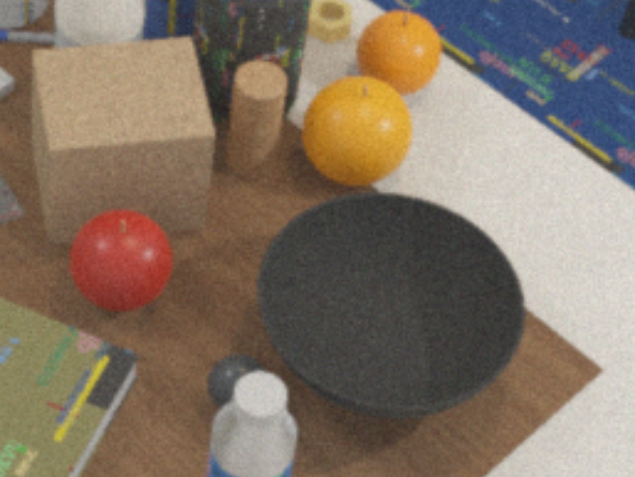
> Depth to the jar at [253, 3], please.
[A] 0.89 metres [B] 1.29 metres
B
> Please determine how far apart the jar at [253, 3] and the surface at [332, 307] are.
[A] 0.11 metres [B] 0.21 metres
B
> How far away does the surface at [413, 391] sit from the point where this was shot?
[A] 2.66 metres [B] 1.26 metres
B
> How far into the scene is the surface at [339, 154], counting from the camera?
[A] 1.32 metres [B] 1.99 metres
A
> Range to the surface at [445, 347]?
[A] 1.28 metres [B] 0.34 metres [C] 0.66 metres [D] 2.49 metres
A
